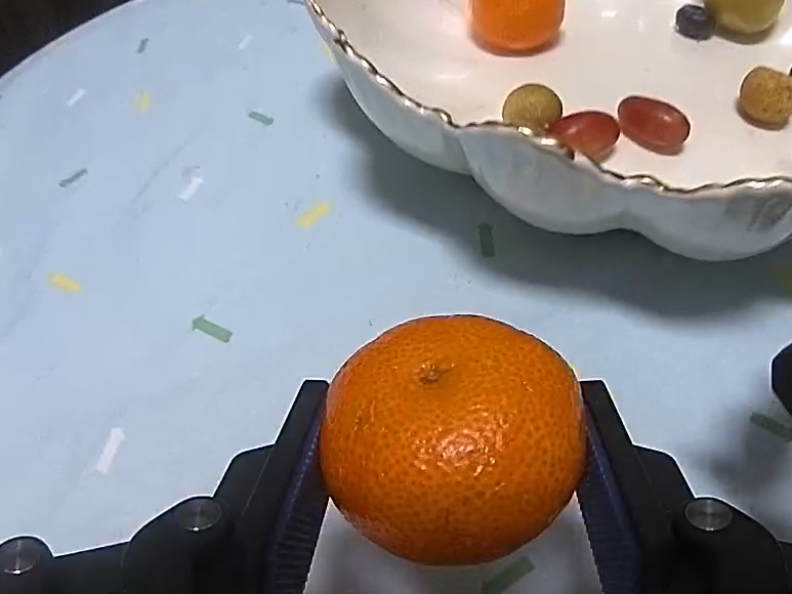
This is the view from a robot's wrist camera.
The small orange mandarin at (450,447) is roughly 0.04 metres across.
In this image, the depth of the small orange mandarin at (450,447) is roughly 0.09 metres.
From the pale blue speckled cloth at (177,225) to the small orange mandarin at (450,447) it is 0.17 metres.
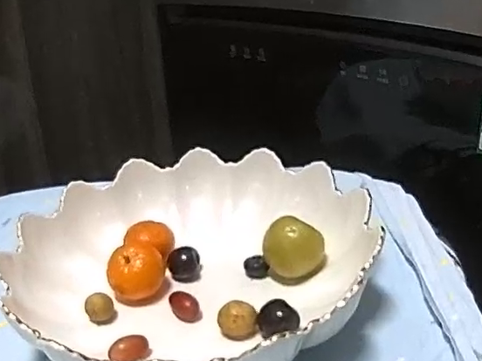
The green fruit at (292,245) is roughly 0.05 metres across.
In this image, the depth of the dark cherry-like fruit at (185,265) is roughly 0.43 metres.
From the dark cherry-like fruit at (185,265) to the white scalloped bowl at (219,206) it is 0.09 metres.
